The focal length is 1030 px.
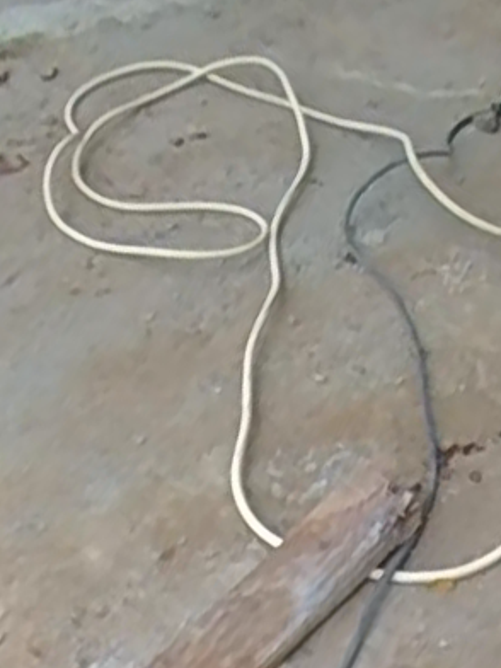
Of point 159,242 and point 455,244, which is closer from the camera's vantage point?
point 455,244

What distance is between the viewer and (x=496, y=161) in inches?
46.56

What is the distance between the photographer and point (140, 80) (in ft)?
4.95

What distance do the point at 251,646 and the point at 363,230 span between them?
545 millimetres

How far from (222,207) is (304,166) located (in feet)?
0.40

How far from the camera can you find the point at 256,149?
134.0cm

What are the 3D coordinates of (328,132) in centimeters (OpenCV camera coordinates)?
(10.0, -25.8, 132.3)

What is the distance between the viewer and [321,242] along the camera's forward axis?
1.14 metres

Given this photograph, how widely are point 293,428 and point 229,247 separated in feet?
0.95

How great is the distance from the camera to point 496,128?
1248mm

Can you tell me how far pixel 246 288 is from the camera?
1097mm

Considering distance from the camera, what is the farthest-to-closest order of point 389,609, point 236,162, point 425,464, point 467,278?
point 236,162 → point 467,278 → point 425,464 → point 389,609

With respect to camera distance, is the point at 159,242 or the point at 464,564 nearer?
the point at 464,564

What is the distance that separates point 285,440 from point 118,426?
0.16m

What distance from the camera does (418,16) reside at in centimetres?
155.2

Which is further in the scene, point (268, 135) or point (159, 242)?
point (268, 135)

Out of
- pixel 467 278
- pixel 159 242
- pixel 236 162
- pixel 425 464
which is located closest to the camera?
pixel 425 464

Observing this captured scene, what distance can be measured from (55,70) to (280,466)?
94.1 cm

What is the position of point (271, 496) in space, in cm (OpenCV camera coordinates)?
(1.8, 13.9, 87.3)

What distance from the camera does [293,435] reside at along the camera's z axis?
929mm

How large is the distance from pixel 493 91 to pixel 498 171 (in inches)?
9.64

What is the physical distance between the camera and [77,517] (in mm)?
893

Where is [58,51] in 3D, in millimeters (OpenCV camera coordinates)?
(-301, -444, 1664)
